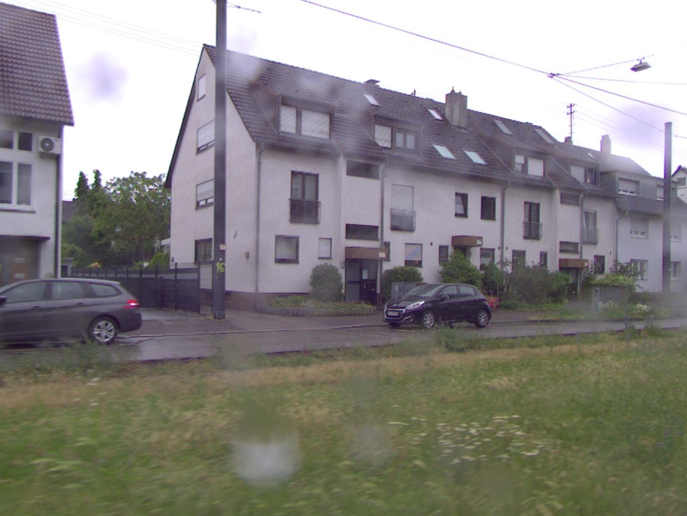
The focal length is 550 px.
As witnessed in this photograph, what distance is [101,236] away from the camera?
201 feet

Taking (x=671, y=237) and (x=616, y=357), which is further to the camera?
(x=671, y=237)

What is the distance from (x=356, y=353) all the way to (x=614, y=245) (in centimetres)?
3411

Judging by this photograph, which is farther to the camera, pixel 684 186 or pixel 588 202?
pixel 684 186

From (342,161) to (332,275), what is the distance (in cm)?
524

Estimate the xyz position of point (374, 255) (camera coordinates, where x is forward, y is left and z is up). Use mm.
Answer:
(26136, -1394, 128)

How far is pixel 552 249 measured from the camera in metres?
34.4

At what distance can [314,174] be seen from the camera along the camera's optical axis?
24.9 m

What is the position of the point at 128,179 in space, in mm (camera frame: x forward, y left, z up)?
(62499, 25311, 8860)

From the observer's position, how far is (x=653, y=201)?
41893 millimetres

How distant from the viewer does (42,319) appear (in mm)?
11010

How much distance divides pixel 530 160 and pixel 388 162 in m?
11.7

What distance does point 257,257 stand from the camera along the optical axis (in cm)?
2300

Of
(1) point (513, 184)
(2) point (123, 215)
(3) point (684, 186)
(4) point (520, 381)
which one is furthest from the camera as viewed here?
(2) point (123, 215)

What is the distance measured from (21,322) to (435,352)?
844cm

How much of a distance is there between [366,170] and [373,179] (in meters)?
0.52

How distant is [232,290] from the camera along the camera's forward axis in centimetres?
2421

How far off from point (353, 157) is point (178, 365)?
60.8 ft

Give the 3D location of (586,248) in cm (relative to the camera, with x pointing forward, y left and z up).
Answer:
(3729, -1551, 55)

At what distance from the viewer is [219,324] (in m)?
16.2

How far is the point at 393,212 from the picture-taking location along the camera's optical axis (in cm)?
2798

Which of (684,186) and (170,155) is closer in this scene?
(170,155)

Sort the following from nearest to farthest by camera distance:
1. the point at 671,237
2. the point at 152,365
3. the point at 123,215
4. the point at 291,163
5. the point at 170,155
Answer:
the point at 152,365 → the point at 291,163 → the point at 170,155 → the point at 671,237 → the point at 123,215
